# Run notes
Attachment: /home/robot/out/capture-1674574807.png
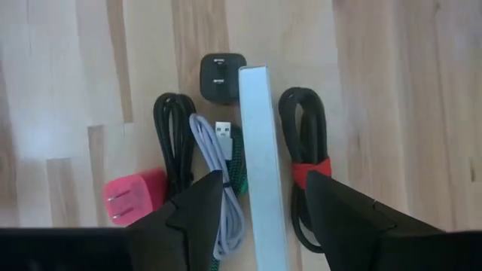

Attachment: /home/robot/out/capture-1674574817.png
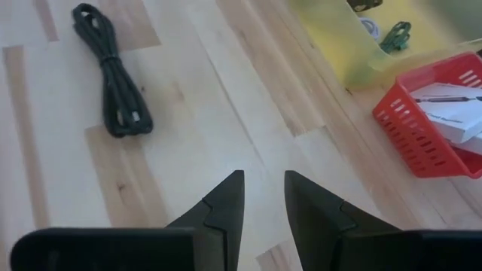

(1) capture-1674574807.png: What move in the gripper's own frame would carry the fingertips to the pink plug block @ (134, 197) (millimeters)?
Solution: left 87 / down 47 / forward 53
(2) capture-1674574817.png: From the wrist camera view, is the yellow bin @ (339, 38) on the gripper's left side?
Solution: No
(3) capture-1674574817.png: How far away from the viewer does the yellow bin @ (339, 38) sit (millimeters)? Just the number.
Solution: 280
